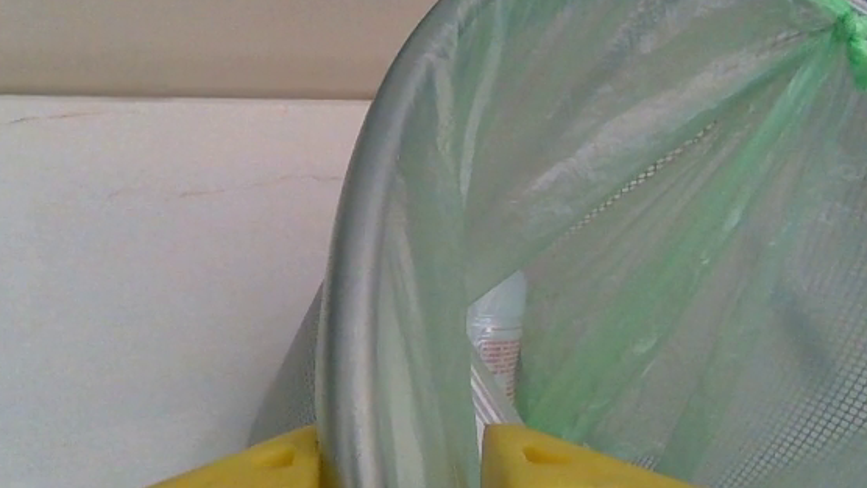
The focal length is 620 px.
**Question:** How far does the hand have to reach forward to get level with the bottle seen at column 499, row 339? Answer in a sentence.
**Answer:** The approach depth from the fingertips to the bottle seen at column 499, row 339 is about 0.173 m.

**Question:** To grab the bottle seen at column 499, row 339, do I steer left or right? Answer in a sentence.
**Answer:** For alignment with the bottle seen at column 499, row 339, the direction of travel is right.

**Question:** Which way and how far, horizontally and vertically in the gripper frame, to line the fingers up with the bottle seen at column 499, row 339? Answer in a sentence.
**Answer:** The alignment correction needed for the bottle seen at column 499, row 339 in the gripper's own frame is 0.044 m right and 0.103 m down.

